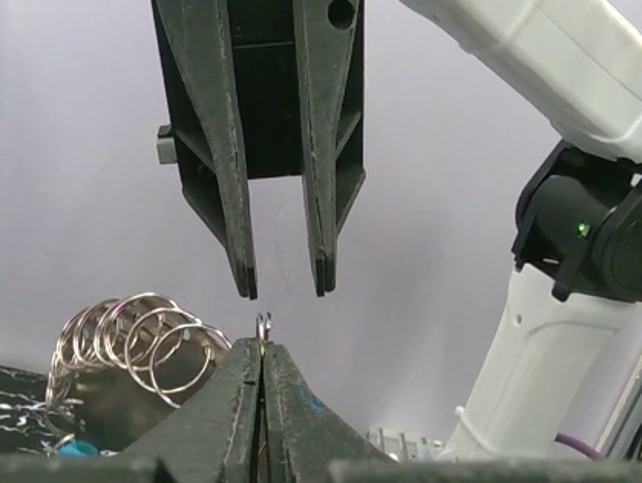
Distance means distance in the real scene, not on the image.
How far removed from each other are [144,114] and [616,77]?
0.470m

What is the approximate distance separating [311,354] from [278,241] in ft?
0.501

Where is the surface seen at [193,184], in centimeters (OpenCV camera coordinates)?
(-4.6, -2.0, 21.6)

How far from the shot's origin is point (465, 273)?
2.338 feet

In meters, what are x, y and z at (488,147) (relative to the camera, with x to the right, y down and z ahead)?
(0.178, -0.099, 0.669)

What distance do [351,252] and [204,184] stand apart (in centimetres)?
50.0

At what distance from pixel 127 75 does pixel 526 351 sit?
48.3 centimetres

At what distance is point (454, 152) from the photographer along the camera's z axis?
2.199ft

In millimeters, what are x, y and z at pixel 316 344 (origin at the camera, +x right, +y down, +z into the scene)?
(-6, 127, 738)

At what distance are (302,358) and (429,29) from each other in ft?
1.306

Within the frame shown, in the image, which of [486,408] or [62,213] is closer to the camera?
[486,408]

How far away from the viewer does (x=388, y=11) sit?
0.626 metres

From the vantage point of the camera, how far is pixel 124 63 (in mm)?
633

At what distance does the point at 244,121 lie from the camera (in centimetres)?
22.0

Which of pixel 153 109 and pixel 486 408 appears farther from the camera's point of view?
pixel 153 109

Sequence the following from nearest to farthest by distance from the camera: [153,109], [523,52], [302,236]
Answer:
[523,52] < [153,109] < [302,236]

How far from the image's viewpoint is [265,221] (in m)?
0.693

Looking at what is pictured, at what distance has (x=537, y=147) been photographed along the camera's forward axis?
0.668 metres

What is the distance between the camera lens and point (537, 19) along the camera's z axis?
12.44 inches

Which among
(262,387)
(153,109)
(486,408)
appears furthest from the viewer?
(153,109)

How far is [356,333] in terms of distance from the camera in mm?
736

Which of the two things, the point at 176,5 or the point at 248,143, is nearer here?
the point at 176,5

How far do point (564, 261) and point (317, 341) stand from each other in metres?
0.402
